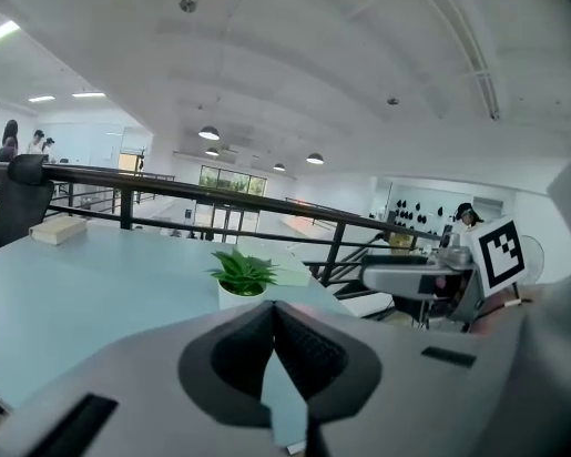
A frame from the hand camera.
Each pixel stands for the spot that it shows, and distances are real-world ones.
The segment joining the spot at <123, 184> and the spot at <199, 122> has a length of 6.07 metres.
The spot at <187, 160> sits 5.74 metres from the camera.
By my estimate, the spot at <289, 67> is 2.46 metres from the camera.
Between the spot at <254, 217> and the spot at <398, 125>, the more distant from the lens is the spot at <254, 217>.
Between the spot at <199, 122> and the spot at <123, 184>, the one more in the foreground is the spot at <123, 184>.
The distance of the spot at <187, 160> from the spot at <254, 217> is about 4.10 metres.
